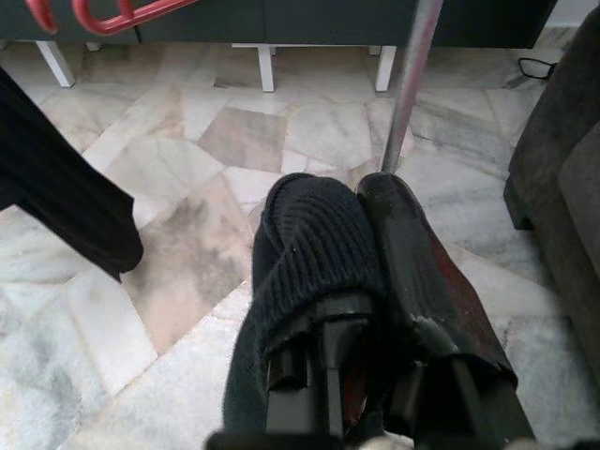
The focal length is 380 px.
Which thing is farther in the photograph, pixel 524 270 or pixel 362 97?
pixel 362 97

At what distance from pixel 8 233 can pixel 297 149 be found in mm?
805

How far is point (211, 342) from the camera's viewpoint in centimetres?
81.3

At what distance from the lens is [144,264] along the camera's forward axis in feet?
3.006

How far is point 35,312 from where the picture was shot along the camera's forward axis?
2.797 feet

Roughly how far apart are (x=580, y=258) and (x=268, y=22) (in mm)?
922

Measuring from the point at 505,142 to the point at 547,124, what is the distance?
1.182ft

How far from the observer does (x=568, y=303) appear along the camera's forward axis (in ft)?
2.521

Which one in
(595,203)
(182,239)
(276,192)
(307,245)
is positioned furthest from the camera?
(182,239)

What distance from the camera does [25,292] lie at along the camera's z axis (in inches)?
34.66

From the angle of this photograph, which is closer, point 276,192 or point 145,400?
point 276,192

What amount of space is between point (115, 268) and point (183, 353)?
0.230 metres

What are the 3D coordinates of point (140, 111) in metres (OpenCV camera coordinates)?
(-0.529, -0.353, 1.254)

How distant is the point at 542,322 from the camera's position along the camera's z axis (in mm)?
827

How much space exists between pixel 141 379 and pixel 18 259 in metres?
0.466

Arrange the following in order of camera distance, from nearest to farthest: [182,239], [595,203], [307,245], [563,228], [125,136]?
[307,245]
[595,203]
[563,228]
[182,239]
[125,136]

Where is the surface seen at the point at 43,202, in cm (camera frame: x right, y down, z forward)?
(-41.0, -2.3, 60.4)

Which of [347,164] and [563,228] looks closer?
[563,228]

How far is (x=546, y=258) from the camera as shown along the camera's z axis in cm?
83.6

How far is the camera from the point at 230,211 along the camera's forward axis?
1.012 m

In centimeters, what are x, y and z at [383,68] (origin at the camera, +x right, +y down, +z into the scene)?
(27.1, -47.9, 122.1)

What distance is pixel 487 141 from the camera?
1164 millimetres

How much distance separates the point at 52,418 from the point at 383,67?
124.7cm
